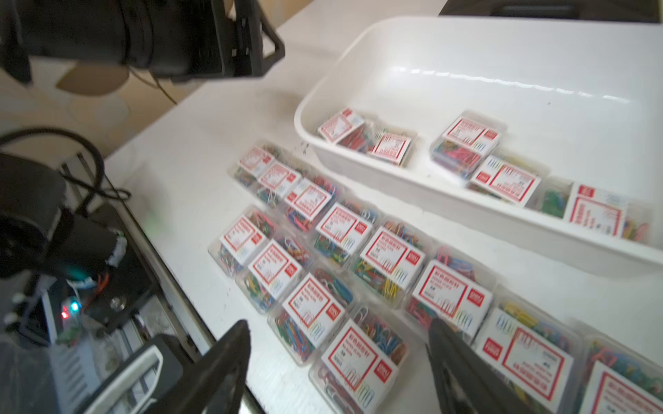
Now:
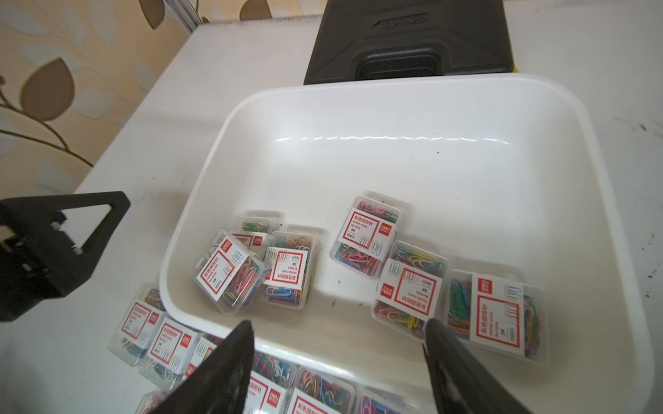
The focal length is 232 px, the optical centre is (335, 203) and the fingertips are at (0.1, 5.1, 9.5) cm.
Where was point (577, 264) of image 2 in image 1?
out of view
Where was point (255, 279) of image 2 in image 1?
[362, 145]
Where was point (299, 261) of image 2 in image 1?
[401, 144]
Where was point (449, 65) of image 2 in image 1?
[589, 17]
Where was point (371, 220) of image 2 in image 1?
[477, 126]
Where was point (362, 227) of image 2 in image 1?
[468, 130]
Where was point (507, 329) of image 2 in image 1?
[604, 225]
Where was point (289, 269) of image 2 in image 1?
[391, 147]
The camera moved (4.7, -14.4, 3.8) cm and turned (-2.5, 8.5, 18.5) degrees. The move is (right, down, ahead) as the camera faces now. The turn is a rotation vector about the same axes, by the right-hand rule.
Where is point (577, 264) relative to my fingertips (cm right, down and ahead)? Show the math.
Match in image 1: out of view, so can't triangulate
Depth by eye ≈ 16.9 cm
Right of the camera ≈ 17.6 cm
Down from the camera ≈ 4.2 cm
Offset = (right, down, depth) - fingertips = (17.6, 4.2, 16.9) - (0.1, 5.1, 9.5) = (17.5, -0.9, 7.4) cm
Between the fingers? no
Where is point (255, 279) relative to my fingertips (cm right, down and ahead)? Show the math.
Match in image 1: (362, 145)
Lens distortion: small
Corrected for the turn = (362, 145) rotated by (2.5, -8.5, -18.5) degrees = (307, 134)
Parallax in y = 134 - 279 = -145 px
Pixels from centre = 134 - 203 = -69 px
Depth = (focal length · move down - pixels from centre · move ahead) / parallax = (232 · (-14.4) - (-69) · 3.8) / (-145) = (-3340.8 - (-262.2)) / (-145) = -3078.6 / (-145) = 21.2 cm
Right of the camera ≈ -7.3 cm
Down from the camera ≈ 6.5 cm
Offset = (right, down, depth) - fingertips = (-7.3, 6.5, 21.2) - (0.1, 5.1, 9.5) = (-7.4, 1.4, 11.7) cm
Between the fingers? no
